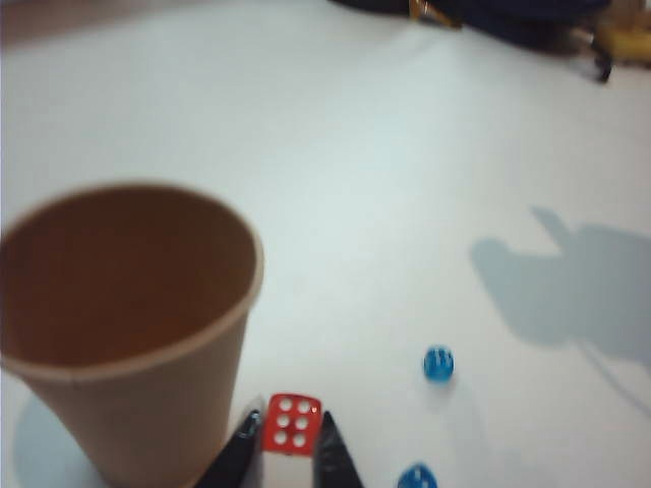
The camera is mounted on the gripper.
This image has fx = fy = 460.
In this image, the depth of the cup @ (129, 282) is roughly 0.172 m.
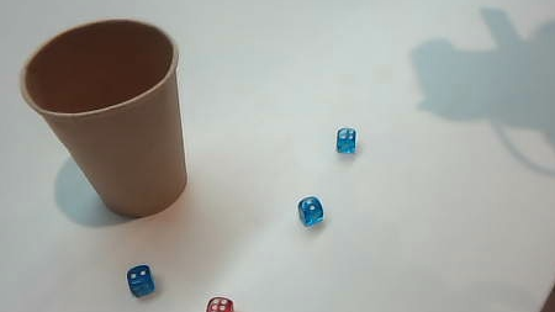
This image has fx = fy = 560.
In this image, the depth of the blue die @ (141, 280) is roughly 0.288 m.
